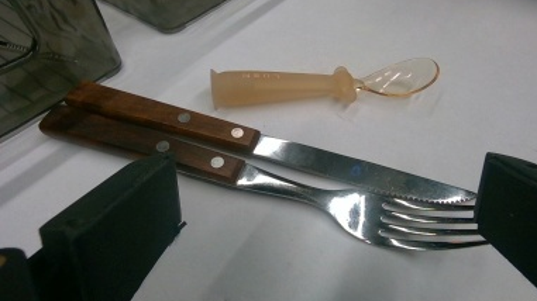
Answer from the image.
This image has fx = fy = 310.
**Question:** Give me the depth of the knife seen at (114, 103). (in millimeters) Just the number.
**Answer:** 148

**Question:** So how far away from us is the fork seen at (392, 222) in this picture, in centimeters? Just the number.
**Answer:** 13.1

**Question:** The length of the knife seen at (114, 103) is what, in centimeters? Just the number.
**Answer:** 19.3

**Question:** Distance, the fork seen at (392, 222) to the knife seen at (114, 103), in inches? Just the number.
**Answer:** 5.6

